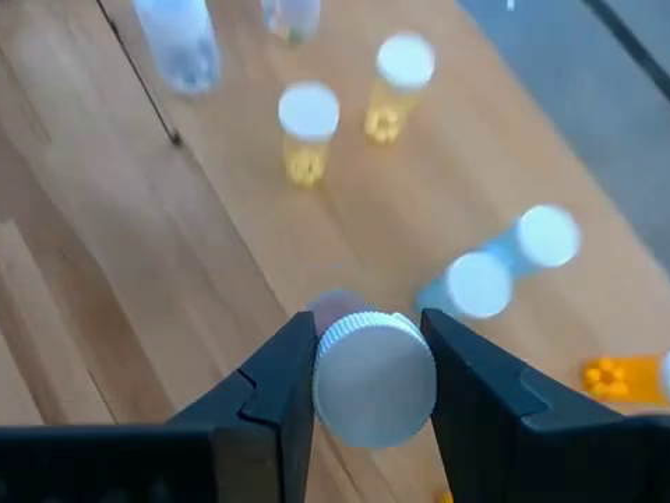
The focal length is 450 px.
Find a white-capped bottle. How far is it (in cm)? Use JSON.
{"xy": [175, 20], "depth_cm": 20.9}
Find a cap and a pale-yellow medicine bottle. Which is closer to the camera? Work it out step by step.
Cap: at (373, 368), depth ≈ 8.9 cm
Pale-yellow medicine bottle: at (405, 57), depth ≈ 20.6 cm
Compare the depths: 8.9 < 20.6
Answer: cap
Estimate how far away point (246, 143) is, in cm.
25.4
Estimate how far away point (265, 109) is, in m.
0.26
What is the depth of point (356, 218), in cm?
24.9
